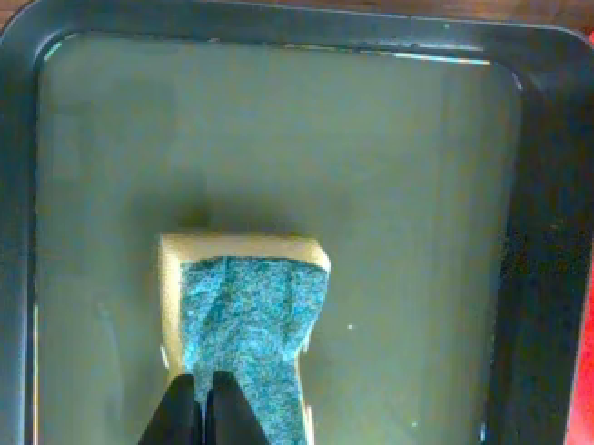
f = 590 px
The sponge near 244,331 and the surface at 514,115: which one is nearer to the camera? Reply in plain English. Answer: The closer one is the sponge near 244,331.
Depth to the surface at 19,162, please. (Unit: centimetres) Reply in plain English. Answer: Somewhere near 17.1 cm.
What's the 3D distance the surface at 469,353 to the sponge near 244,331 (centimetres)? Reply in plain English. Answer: 9.9 cm or so.
